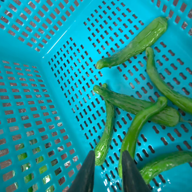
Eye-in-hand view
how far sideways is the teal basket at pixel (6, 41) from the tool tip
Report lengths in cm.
16.4cm to the left

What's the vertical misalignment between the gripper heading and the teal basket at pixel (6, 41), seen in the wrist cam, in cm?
8.1cm up

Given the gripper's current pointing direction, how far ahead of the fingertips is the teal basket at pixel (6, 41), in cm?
12.7cm

